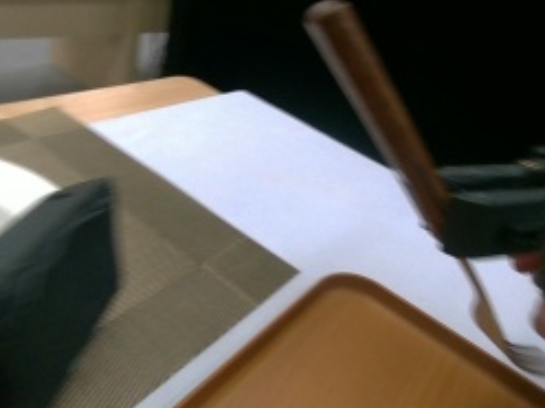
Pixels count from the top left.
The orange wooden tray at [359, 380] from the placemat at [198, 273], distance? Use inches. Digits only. 5.0
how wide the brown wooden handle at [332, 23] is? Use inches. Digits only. 0.5
